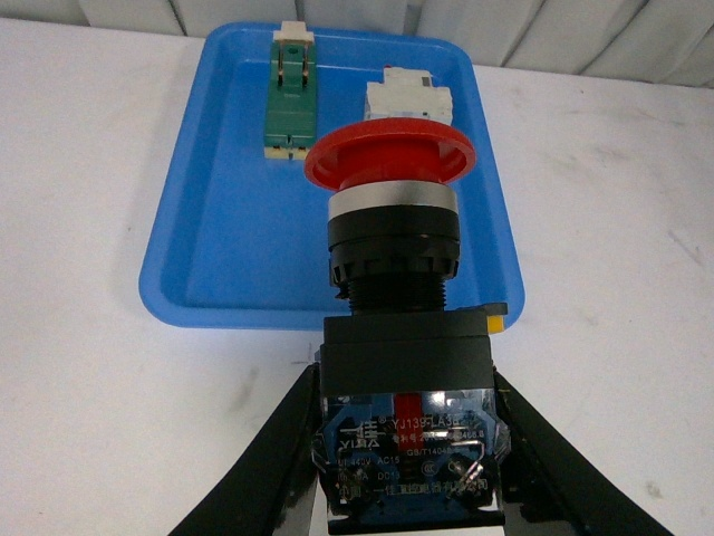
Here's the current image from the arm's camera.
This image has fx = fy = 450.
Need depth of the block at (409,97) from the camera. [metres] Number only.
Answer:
0.392
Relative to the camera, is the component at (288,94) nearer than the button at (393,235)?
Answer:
No
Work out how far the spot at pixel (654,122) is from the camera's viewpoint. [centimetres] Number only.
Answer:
47.6
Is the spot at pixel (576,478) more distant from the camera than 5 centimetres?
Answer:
Yes
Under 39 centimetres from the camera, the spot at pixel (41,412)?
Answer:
Yes
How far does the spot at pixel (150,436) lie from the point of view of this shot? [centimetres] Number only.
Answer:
27.3
